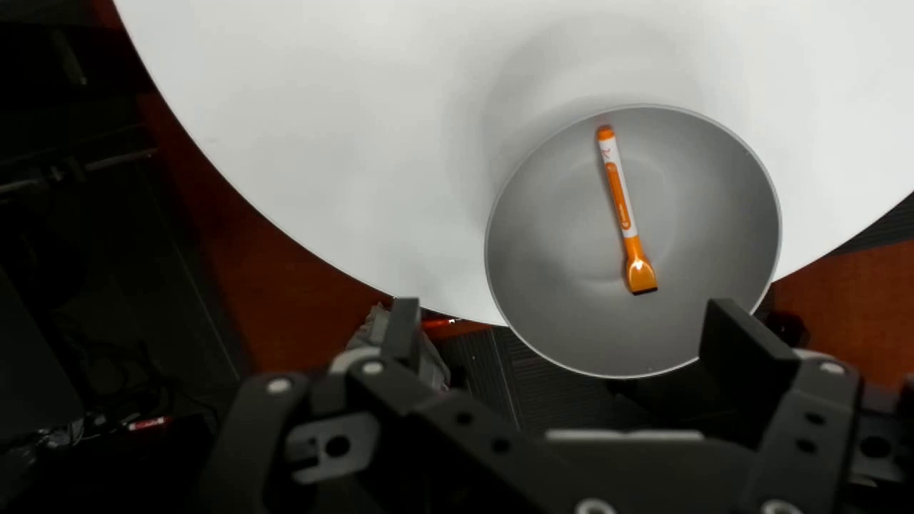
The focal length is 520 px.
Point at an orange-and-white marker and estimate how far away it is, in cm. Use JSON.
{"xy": [620, 200], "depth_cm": 32.5}
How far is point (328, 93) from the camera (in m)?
0.34
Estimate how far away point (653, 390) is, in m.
1.40
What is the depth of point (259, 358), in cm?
128.5
